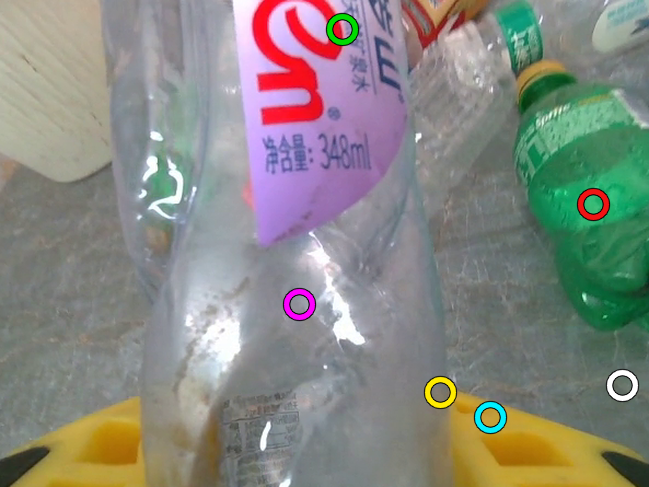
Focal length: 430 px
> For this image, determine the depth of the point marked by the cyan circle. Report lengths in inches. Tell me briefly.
Somewhere near 2.9 inches.
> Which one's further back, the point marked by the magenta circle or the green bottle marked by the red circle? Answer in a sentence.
The green bottle marked by the red circle is the more distant one.
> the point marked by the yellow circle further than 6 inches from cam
No
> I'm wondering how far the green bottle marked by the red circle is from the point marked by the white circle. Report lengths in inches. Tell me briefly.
Around 3.3 inches.
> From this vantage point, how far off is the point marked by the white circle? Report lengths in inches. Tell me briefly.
7.3 inches.
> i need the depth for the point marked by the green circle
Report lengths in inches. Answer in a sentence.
The depth is 2.5 inches.
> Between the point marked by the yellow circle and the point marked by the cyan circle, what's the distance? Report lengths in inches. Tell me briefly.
Around 0.5 inches, point to point.
